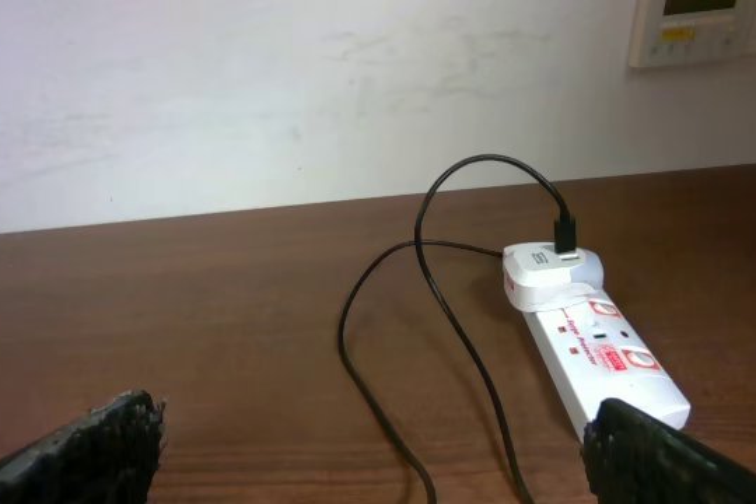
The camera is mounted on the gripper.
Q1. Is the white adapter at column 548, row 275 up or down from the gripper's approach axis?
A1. Down.

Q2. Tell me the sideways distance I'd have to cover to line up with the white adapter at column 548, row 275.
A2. Right 0.124 metres.

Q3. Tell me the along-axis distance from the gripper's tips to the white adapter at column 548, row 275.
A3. 0.228 metres.

